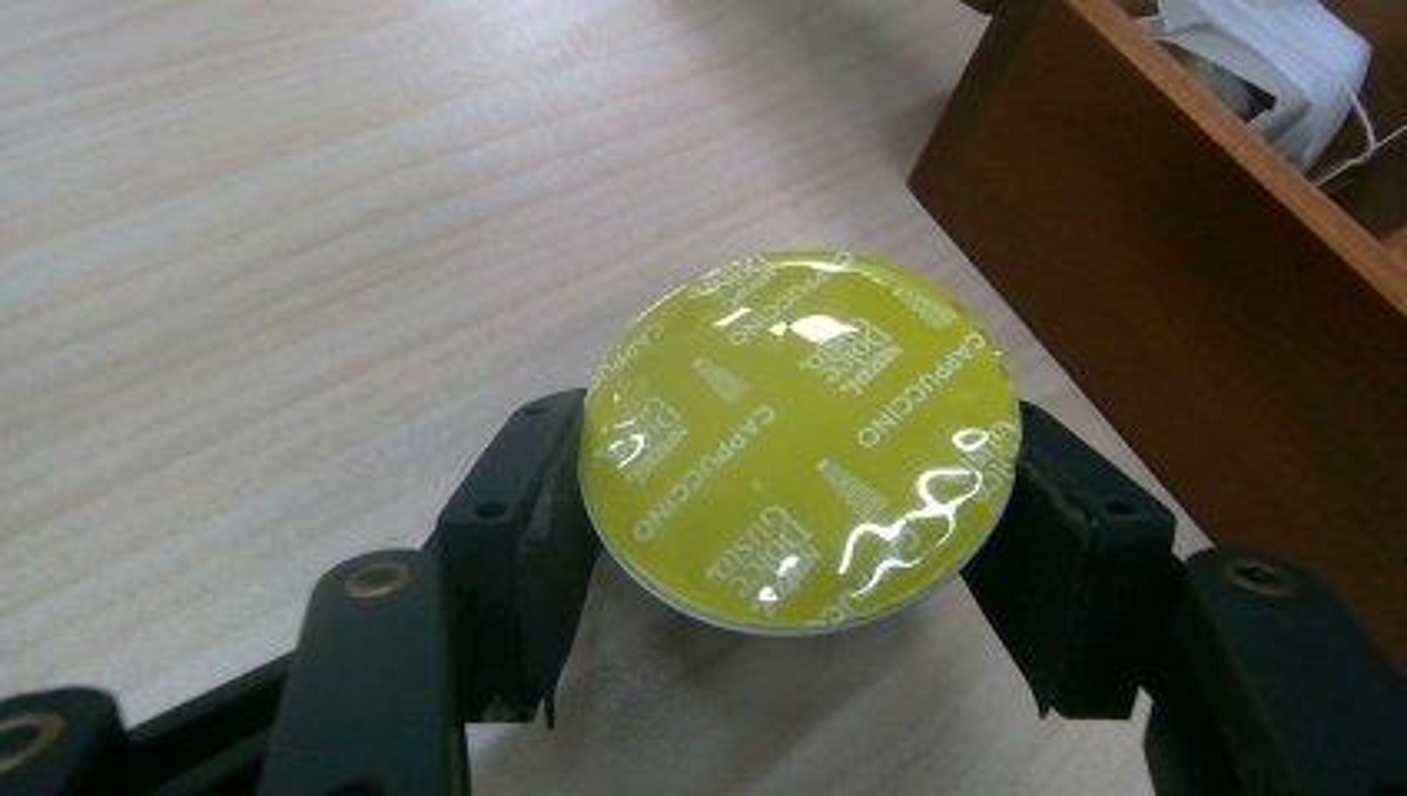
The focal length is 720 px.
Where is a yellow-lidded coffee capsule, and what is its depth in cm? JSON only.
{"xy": [804, 429], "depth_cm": 7.9}
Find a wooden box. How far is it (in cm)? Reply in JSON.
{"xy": [1202, 283], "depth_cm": 10.8}
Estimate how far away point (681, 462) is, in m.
0.080
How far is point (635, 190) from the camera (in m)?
0.146
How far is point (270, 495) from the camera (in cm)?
11.4
